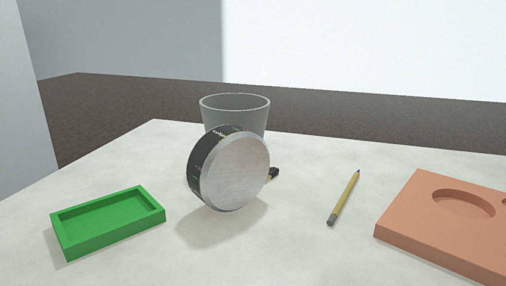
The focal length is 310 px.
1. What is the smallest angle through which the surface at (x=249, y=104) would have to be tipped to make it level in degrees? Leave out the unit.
81
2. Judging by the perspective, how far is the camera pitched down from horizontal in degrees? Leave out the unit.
22
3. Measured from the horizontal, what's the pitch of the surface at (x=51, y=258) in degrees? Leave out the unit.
0
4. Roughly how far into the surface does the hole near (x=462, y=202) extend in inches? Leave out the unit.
0.4
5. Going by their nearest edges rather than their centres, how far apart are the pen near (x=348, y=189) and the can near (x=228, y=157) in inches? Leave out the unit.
2.9
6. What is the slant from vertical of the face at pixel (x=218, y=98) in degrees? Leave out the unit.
9
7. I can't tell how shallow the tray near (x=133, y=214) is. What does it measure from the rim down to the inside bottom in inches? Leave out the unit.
0.3
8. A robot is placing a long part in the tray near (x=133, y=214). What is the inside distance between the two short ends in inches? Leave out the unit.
2.9
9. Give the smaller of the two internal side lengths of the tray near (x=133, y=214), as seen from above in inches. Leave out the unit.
1.9
